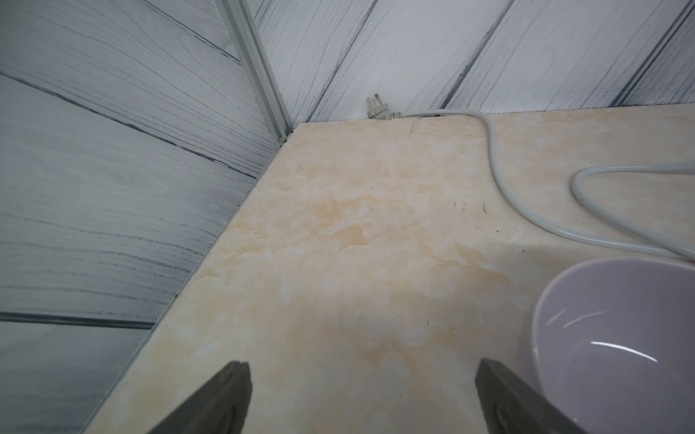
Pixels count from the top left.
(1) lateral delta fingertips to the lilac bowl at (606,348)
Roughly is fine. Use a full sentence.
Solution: In the left-right direction, the lilac bowl is displaced from the claw by 151 mm to the right.
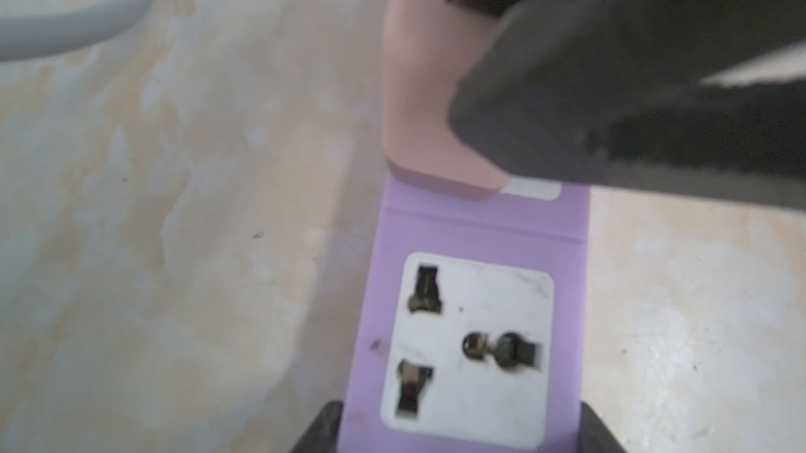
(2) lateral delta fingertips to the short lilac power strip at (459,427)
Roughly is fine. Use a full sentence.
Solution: In the left-right direction, the short lilac power strip is displaced from the claw by 4 mm to the right.
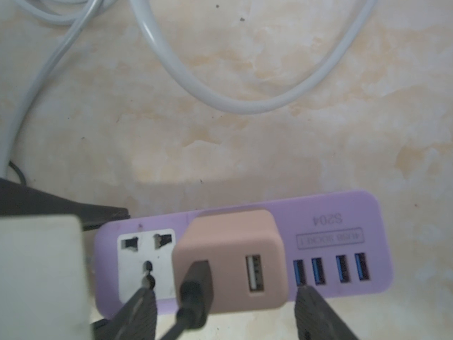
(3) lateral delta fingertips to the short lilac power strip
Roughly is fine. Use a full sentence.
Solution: In the left-right direction, the short lilac power strip is displaced from the claw by 50 mm to the right.
